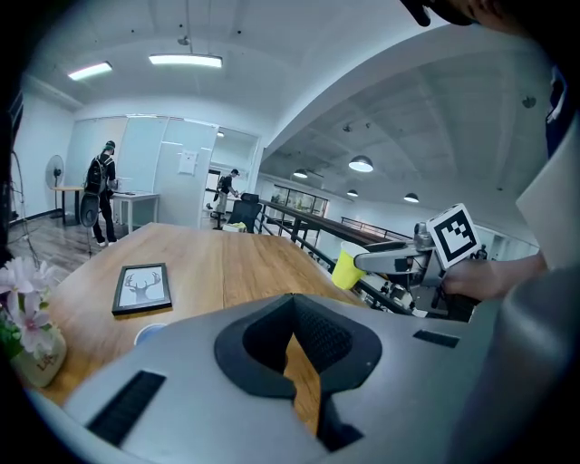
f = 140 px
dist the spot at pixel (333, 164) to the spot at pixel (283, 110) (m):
3.6
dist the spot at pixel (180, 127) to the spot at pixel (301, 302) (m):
3.8
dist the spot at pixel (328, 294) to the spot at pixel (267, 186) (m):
6.1
